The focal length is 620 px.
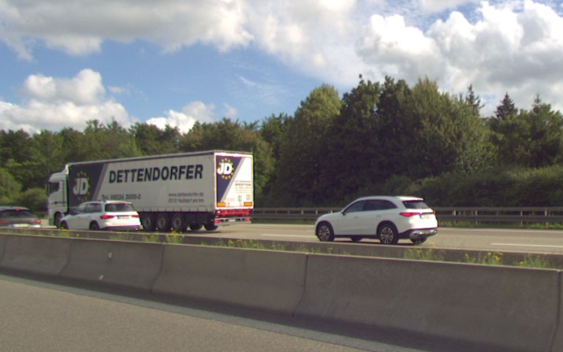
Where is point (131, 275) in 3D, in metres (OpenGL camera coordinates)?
(-2.60, -1.70, -11.36)

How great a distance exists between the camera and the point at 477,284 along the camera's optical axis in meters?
6.15

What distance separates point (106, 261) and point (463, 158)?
34.8 m

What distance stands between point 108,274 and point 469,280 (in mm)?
7652

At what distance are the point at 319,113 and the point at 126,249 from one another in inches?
1733

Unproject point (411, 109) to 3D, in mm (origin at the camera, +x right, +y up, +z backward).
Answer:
(9755, 4781, -45694)

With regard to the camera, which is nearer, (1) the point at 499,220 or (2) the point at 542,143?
(1) the point at 499,220

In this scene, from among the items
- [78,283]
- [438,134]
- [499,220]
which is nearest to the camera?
[78,283]

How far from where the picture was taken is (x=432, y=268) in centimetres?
663

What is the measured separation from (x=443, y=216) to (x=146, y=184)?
19673mm

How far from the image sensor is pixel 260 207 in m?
32.2

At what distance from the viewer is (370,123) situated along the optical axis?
4671cm

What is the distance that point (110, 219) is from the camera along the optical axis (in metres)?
26.2

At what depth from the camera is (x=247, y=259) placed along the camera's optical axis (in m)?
9.05

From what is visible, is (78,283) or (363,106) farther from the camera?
(363,106)

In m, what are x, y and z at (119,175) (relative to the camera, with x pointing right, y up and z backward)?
(-8.95, 0.00, -36.49)

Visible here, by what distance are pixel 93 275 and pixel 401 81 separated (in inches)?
1585

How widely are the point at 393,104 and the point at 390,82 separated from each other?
2.26 m

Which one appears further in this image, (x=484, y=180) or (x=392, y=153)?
(x=392, y=153)

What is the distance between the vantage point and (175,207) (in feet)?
108

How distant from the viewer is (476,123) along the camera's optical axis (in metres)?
45.4

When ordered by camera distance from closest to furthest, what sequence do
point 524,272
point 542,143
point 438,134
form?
point 524,272 < point 438,134 < point 542,143

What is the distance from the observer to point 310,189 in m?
51.6
